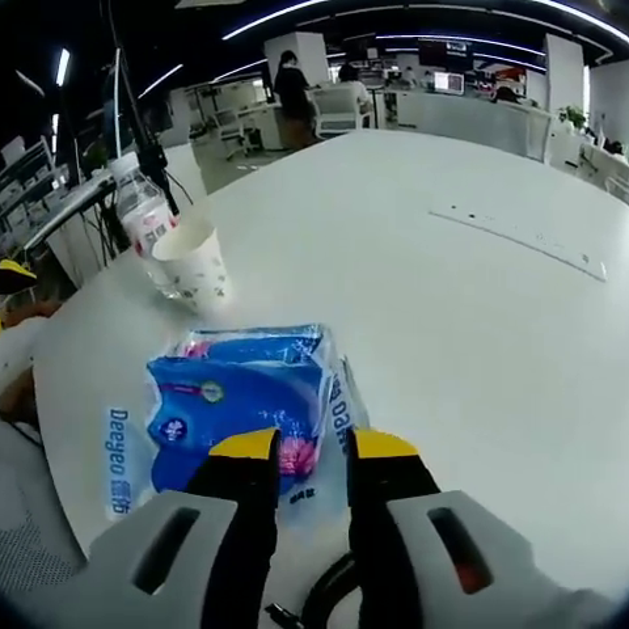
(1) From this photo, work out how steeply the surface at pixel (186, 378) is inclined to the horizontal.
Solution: 56 degrees.
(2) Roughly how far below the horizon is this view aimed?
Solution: 46 degrees.
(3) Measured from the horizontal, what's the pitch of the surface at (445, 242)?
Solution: 0 degrees.
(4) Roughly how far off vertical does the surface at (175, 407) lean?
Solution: 70 degrees.
